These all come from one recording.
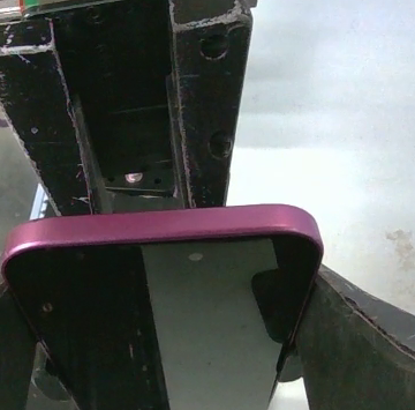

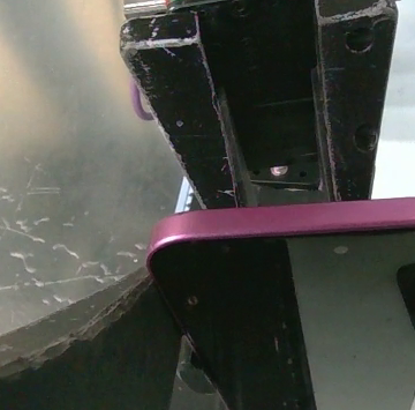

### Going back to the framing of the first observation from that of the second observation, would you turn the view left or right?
right

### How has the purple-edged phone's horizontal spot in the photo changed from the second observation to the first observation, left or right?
left

